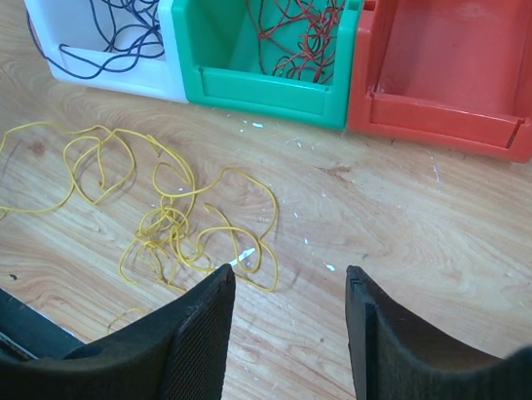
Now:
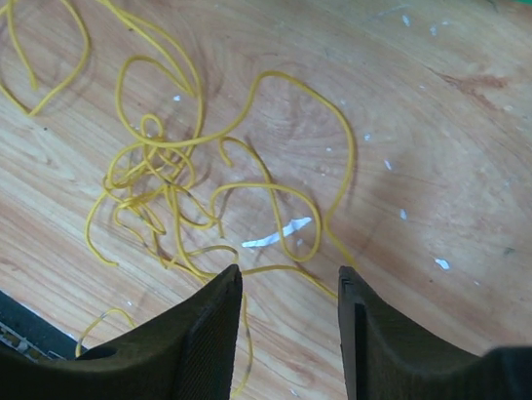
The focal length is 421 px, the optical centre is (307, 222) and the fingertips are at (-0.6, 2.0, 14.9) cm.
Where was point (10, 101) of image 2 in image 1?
[82, 198]
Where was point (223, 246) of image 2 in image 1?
[203, 270]
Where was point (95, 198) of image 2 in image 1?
[125, 249]
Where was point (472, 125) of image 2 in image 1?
[336, 190]
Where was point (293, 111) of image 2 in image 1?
[244, 191]
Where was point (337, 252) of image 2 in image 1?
[270, 267]
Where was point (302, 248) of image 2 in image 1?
[250, 267]
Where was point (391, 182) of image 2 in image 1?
[298, 224]
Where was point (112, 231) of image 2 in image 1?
[134, 269]
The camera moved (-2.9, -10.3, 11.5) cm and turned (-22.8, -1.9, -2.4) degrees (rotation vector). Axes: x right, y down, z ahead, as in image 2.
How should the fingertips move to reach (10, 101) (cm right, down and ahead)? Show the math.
Match in image 1: (82, 198)
Lens distortion: small
With the camera's turn undone = (82, 198) rotated by (22.8, 1.9, 2.4) degrees = (80, 8)
Disparity in y = 8 − 101 = -93 px
Pixels from centre = 8 − 222 = -214 px
Depth = (focal length × move down − pixels from centre × move ahead) ÷ disparity = (421 × (-10.3) − (-214) × 11.5) ÷ (-93) = (-4336.3 − (-2461)) ÷ (-93) = -1875.3 ÷ (-93) = 20.2 cm
Right of the camera ≈ -14.5 cm
Down from the camera ≈ -5.8 cm
Offset = (right, down, depth) − fingertips = (-14.5, -5.8, 20.2) − (-0.6, 2.0, 14.9) = (-13.9, -7.8, 5.3) cm
Between the fingers? no
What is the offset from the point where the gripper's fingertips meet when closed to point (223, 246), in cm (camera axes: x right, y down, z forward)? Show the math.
Match in image 1: (203, 270)
Lens distortion: small
With the camera's turn undone = (203, 270) rotated by (22.8, 1.9, 2.4) degrees = (216, 95)
Disparity in y = 95 − 246 = -151 px
Pixels from centre = 95 − 222 = -127 px
Depth = (focal length × move down − pixels from centre × move ahead) ÷ disparity = (421 × (-10.3) − (-127) × 11.5) ÷ (-151) = (-4336.3 − (-1460.5)) ÷ (-151) = -2875.8 ÷ (-151) = 19.0 cm
Right of the camera = (x − centre x) × depth ÷ focal length = (223 − 307) × 19.0 ÷ 421 = -3.8 cm
Down from the camera = (y − centre y) × depth ÷ focal length = (246 − 222) × 19.0 ÷ 421 = 1.1 cm
Offset = (right, down, depth) − fingertips = (-3.8, 1.1, 19.0) − (-0.6, 2.0, 14.9) = (-3.2, -0.9, 4.1) cm
Between the fingers? no
